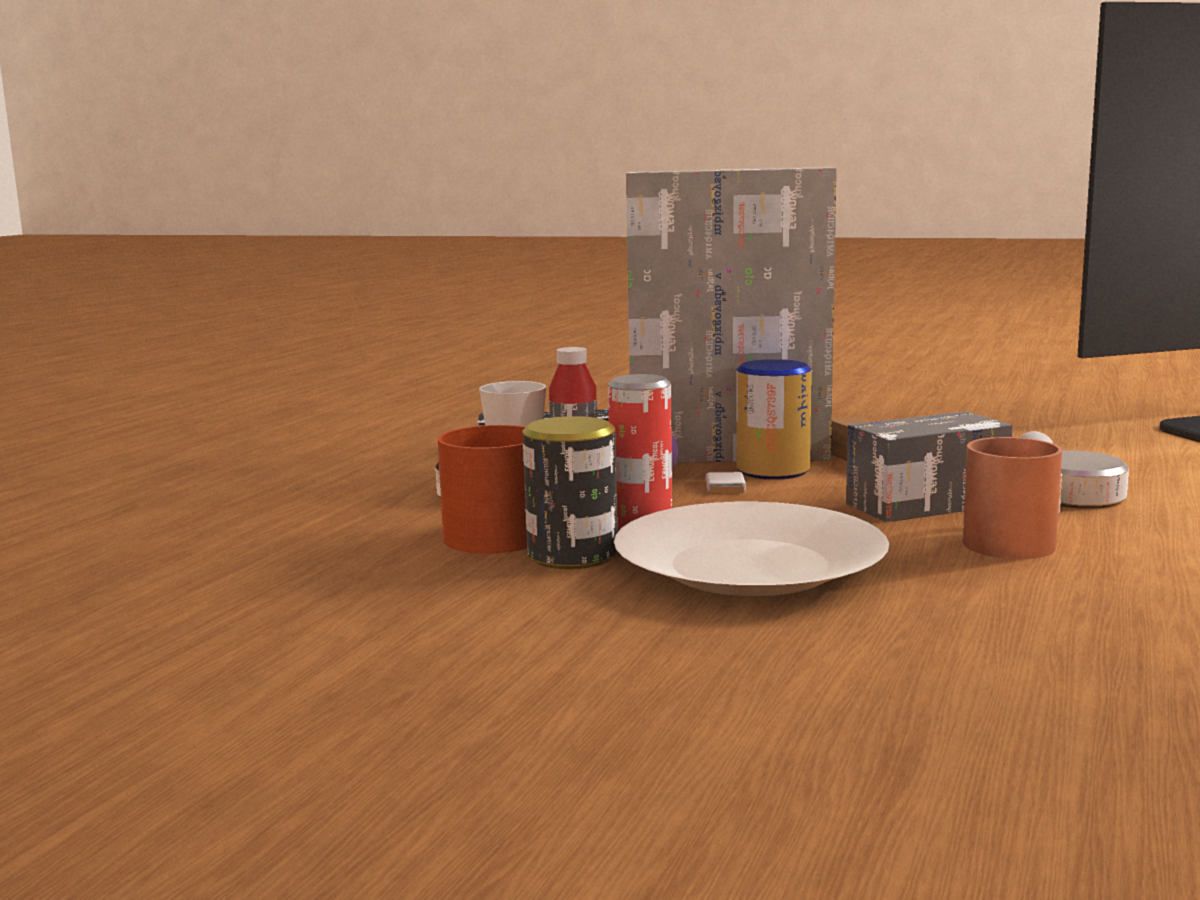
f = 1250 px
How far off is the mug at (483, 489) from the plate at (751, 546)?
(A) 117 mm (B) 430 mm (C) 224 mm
C

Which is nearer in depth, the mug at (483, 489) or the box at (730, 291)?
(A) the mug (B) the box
A

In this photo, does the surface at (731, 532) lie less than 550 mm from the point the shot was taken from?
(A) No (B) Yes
A

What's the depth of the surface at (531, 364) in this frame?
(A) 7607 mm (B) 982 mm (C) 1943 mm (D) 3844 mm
C

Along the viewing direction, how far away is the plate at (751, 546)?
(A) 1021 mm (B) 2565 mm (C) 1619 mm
A

